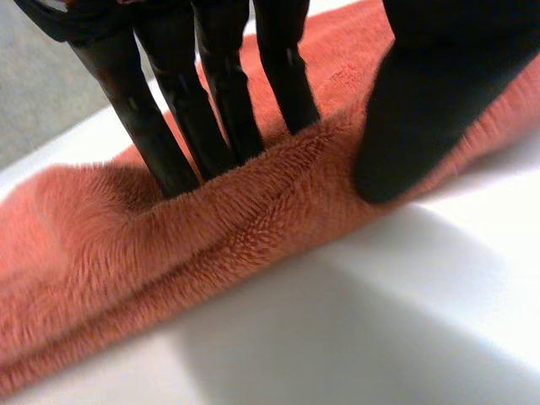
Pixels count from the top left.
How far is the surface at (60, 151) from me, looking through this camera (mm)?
The camera is 503 mm from the surface at (60, 151).
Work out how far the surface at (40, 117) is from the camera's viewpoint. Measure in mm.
I'd estimate 545 mm.
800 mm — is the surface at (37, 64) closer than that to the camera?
yes
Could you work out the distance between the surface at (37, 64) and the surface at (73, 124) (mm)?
That's roughly 102 mm.
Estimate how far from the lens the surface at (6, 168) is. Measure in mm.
Around 531 mm.
